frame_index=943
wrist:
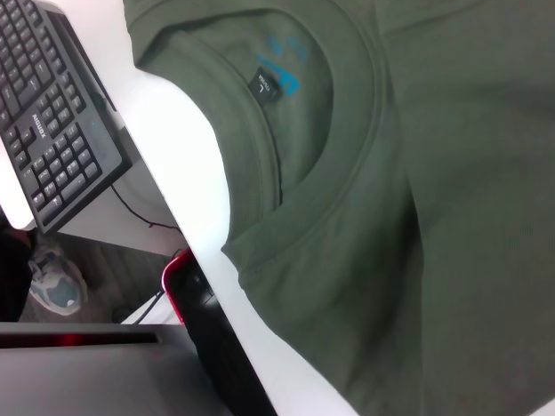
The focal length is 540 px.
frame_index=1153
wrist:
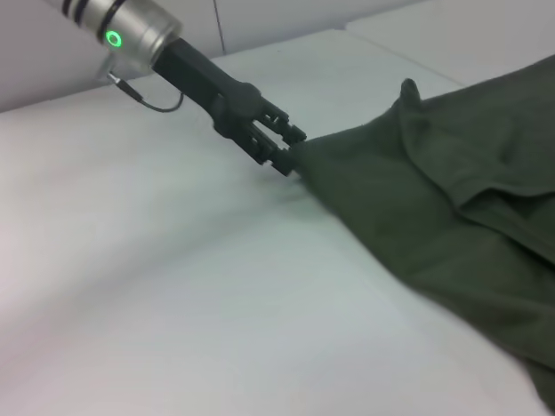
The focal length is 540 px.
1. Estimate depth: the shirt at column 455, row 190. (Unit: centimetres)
In this image, the depth of the shirt at column 455, row 190 is roughly 43.7 cm.
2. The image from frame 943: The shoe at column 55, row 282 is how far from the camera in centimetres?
Along the camera's viewing axis, the shoe at column 55, row 282 is 111.6 cm out.
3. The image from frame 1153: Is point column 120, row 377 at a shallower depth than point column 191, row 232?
yes
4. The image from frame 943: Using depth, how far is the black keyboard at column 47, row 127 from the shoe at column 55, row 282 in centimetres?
As the crow flies, the black keyboard at column 47, row 127 to the shoe at column 55, row 282 is 60.9 cm.
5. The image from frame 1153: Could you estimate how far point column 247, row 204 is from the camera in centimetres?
The picture puts point column 247, row 204 at a depth of 49.2 cm.
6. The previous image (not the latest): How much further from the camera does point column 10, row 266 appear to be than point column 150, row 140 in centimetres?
Subtracting the depth of point column 150, row 140 from that of point column 10, row 266 gives 72.6 cm.
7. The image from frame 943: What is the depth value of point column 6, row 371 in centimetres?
The picture puts point column 6, row 371 at a depth of 45.9 cm.
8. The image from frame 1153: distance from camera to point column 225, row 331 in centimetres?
The picture puts point column 225, row 331 at a depth of 36.9 cm.
